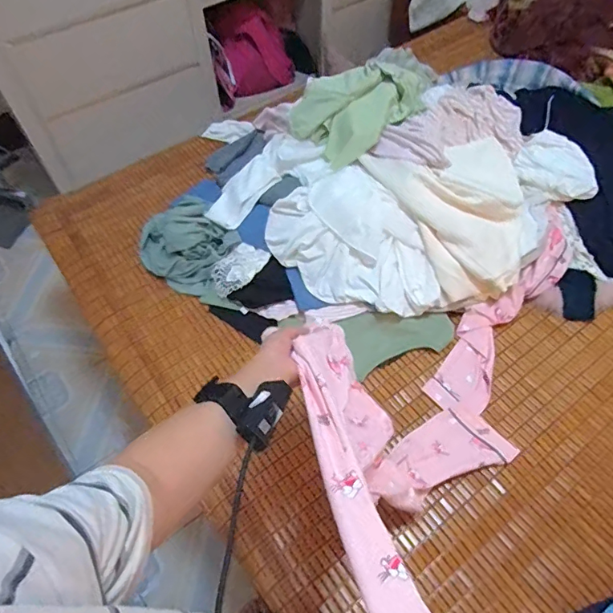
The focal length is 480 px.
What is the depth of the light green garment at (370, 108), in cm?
111.5
